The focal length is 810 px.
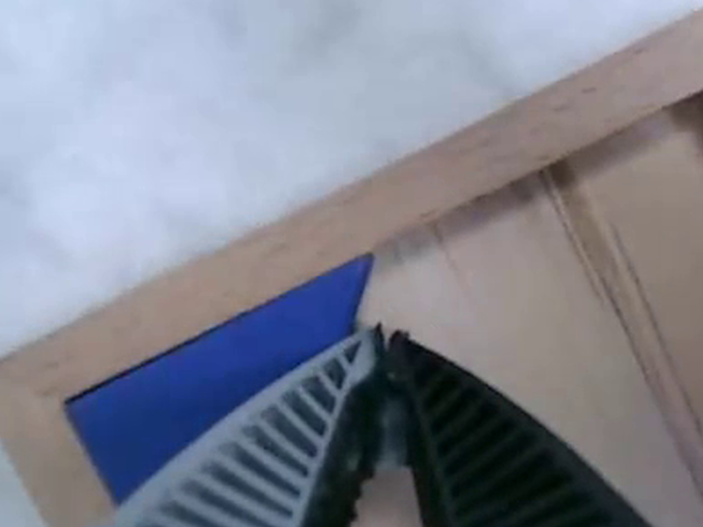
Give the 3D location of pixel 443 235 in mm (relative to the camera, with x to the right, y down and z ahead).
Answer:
(15, -5, 132)

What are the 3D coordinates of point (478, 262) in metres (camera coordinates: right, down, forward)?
(0.021, 0.000, 0.133)

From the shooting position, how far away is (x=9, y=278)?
0.135m

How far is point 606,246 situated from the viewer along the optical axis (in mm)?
130

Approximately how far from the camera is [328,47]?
126mm

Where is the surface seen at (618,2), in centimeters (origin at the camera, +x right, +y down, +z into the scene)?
(4.2, -4.1, 12.2)

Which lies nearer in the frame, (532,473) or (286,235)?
(532,473)

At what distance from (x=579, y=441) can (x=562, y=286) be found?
0.026 metres

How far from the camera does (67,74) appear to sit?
0.431ft

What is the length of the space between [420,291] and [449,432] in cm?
3.2

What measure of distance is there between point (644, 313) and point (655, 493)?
31mm

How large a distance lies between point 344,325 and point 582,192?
0.145 feet

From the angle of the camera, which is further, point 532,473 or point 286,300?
point 286,300

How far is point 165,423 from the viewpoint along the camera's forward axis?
0.135 meters

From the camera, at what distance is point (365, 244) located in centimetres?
13.0

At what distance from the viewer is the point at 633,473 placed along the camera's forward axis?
136mm

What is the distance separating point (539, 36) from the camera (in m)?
0.124

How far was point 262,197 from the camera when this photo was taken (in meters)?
0.132

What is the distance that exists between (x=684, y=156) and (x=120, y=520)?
0.096 meters

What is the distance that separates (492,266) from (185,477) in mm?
59

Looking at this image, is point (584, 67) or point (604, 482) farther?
point (584, 67)
